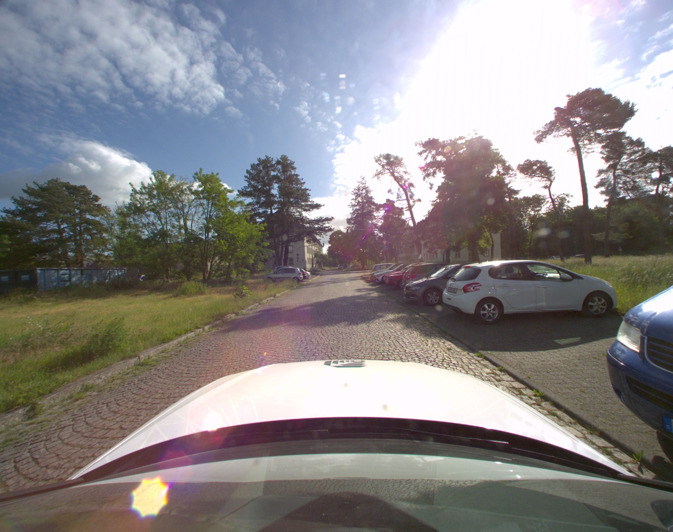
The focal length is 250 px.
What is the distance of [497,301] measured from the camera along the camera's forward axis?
624 centimetres

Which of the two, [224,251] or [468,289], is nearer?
[468,289]

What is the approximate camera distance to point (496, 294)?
6.04 m

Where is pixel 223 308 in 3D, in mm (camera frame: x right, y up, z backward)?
(-4127, -1533, -8837)

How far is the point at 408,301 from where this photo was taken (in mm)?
10080

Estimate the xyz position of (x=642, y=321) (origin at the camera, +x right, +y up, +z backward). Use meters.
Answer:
(2.39, -0.45, -2.00)

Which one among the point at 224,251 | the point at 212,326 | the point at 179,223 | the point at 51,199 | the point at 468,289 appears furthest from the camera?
the point at 51,199

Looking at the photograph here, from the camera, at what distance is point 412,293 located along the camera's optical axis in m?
9.34

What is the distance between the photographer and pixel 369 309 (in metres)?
8.39

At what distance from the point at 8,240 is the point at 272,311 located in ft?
203

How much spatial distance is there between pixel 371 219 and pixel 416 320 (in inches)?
2276

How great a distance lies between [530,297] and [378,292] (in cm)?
812

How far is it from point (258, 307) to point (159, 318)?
3555mm

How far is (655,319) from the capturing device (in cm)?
195

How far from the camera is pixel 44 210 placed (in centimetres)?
4272

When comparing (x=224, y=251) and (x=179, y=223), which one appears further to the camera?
(x=179, y=223)

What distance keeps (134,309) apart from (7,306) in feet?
25.8

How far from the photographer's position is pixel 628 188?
44.8 m

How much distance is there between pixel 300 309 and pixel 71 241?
186 ft

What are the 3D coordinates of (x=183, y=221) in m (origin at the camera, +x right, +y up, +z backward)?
(-13.54, 3.64, -21.56)

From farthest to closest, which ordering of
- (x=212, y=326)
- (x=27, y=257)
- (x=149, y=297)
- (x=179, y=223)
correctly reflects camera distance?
(x=27, y=257) → (x=179, y=223) → (x=149, y=297) → (x=212, y=326)

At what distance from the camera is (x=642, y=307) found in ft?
7.02
